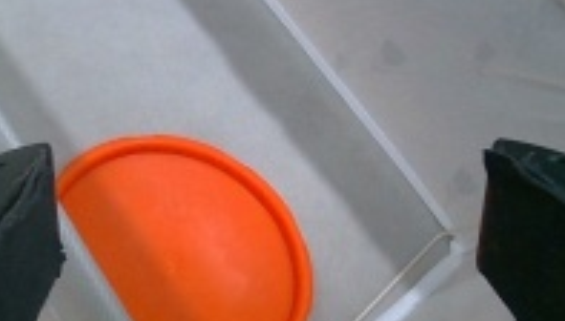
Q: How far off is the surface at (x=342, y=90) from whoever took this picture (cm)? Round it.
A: Its depth is about 43 centimeters.
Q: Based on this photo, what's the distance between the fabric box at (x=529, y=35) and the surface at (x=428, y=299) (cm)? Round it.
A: 16 centimeters or so.
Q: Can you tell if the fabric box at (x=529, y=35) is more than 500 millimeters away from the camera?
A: no
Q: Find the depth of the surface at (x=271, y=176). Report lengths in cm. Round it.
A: 39 centimeters or so.
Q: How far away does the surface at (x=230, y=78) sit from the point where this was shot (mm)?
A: Looks like 403 millimeters.
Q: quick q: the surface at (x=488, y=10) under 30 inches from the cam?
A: yes
